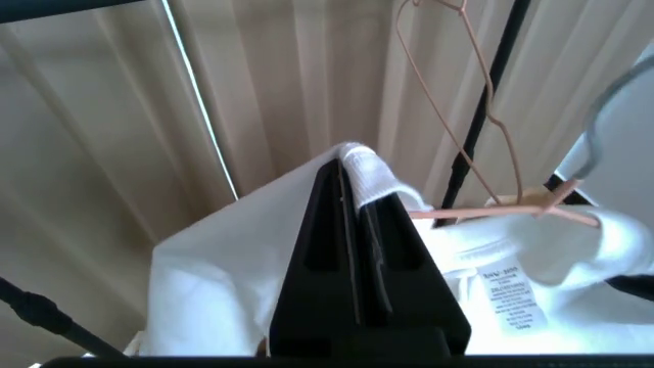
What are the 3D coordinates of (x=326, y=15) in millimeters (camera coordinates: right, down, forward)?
(5, -287, 566)

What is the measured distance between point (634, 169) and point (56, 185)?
1579 mm

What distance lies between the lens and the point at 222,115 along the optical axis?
62.8 cm

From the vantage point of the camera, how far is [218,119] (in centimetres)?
63.1

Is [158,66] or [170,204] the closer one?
[158,66]

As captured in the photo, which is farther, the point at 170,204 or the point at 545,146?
the point at 545,146

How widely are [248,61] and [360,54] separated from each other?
0.22 m

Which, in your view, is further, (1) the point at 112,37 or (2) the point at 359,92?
(2) the point at 359,92

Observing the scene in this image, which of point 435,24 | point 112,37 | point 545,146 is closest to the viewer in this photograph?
point 112,37

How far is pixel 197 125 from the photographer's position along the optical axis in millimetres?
626

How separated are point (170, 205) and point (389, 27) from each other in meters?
0.60

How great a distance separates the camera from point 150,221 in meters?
0.76

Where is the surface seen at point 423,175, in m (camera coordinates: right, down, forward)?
(0.307, -0.025, 1.018)

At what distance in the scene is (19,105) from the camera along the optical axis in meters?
0.47

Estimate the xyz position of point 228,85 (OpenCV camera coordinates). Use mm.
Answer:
(-170, -176, 592)

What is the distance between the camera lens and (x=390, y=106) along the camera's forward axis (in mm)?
767

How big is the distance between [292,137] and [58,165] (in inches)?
17.01

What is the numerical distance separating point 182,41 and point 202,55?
0.04 meters

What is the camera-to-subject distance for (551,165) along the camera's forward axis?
133.3 centimetres

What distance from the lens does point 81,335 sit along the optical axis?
52.6 cm

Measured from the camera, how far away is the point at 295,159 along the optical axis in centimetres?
79.2

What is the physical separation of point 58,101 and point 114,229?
330 mm

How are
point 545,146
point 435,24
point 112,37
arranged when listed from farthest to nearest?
point 545,146
point 435,24
point 112,37
